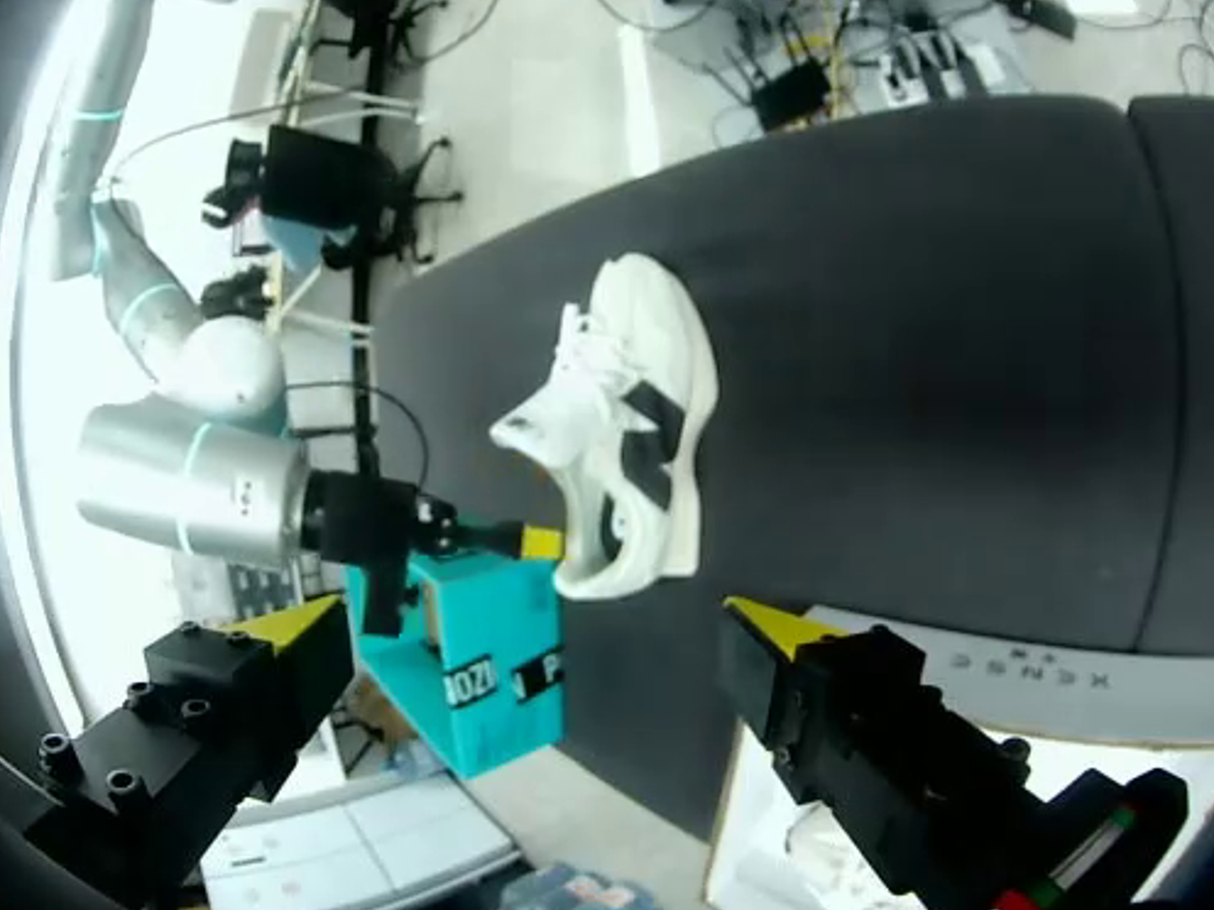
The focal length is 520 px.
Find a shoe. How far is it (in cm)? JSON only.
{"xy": [635, 424], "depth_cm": 40.0}
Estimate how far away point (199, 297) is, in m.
2.625
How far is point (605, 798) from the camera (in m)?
1.708
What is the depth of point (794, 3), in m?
0.787
